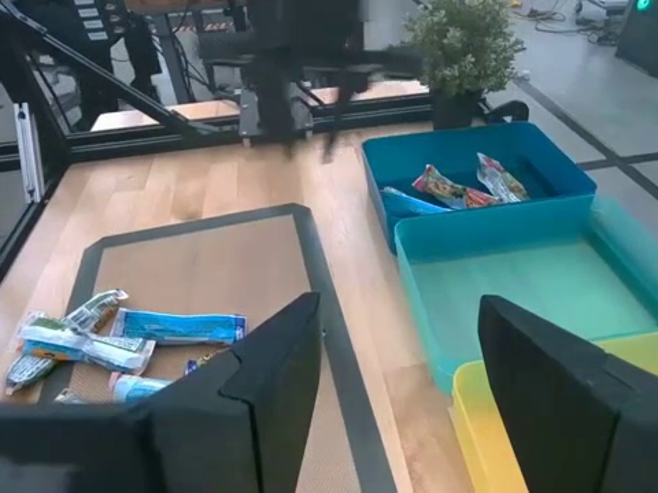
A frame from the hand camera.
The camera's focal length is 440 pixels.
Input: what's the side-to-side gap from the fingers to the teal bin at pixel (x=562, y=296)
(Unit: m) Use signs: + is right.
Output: 0.213
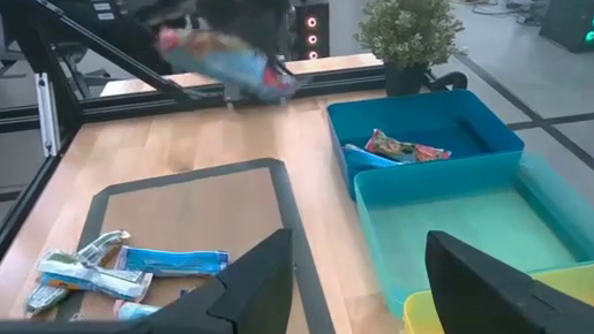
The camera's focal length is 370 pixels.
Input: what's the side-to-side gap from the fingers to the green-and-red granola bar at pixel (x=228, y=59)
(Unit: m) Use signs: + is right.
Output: -0.091
